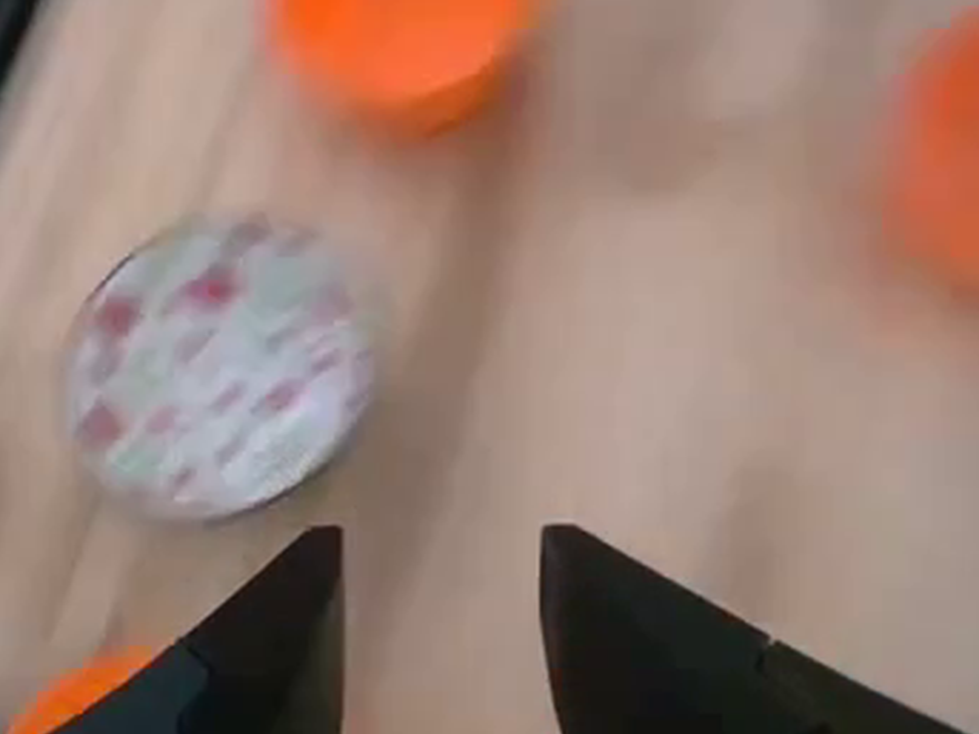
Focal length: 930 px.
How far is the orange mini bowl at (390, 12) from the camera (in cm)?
41.0
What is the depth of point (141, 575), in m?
0.38
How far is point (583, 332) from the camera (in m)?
0.38
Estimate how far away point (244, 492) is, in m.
0.38
